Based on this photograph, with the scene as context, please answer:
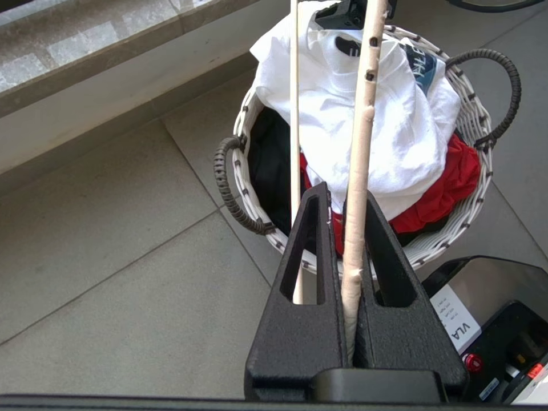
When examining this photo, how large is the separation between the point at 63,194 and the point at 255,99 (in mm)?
471

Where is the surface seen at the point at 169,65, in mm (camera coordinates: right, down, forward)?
(-186, -249, 686)

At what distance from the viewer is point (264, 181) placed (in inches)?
20.37

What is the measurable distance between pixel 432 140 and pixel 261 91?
222mm

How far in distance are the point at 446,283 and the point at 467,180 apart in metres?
0.172

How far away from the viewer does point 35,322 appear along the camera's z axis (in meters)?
0.709

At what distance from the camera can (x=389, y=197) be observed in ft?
1.421

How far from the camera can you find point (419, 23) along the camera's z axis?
3.075 feet

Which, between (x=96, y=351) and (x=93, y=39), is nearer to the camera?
(x=93, y=39)

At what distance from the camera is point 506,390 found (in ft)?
1.770

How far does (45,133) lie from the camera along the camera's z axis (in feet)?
2.139

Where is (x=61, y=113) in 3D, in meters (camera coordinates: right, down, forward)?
(-0.337, -0.147, 0.625)

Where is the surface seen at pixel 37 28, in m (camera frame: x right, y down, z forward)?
(-0.317, -0.238, 0.531)

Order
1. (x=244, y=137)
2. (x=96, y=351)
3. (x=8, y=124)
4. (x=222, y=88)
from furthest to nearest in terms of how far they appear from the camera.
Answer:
(x=222, y=88)
(x=96, y=351)
(x=8, y=124)
(x=244, y=137)

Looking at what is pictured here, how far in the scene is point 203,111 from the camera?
819 mm

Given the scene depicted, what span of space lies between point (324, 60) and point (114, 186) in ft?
1.722

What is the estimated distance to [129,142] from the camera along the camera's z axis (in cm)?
78.7

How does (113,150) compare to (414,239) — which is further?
(113,150)

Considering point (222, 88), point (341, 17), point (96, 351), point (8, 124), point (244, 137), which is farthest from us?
point (222, 88)

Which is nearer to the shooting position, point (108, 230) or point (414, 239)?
point (414, 239)

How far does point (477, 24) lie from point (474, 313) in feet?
2.628

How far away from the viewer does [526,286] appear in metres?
0.588

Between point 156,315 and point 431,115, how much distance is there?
607 millimetres
